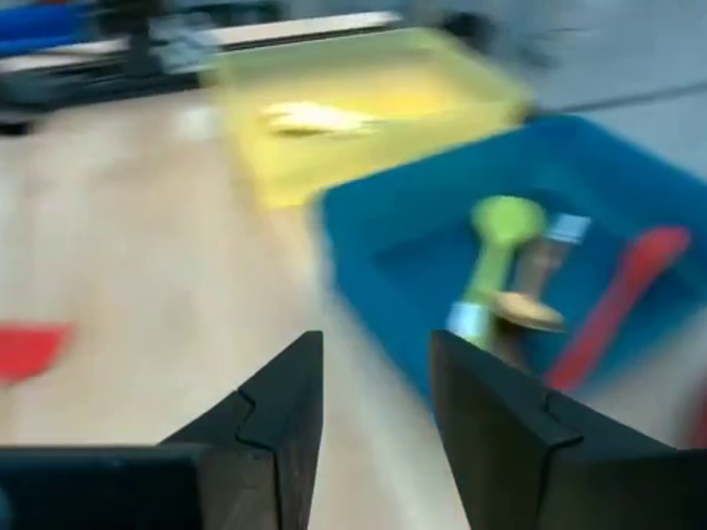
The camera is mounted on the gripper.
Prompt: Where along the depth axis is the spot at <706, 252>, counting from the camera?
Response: The distance between the lens and the spot at <706, 252> is 338 mm.

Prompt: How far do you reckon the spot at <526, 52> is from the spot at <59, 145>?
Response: From the spot at <526, 52> to the spot at <59, 145> it is 2991 mm.

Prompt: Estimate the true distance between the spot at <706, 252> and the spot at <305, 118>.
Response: The estimated distance from the spot at <305, 118> to the spot at <706, 252> is 353 mm.

